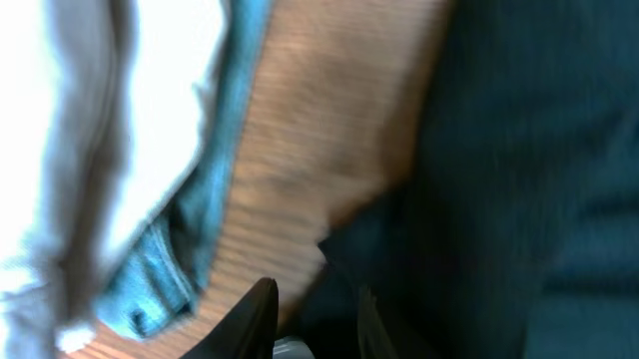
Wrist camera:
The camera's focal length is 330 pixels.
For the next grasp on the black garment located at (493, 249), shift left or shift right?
right

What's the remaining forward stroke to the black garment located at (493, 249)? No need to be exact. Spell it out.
two centimetres

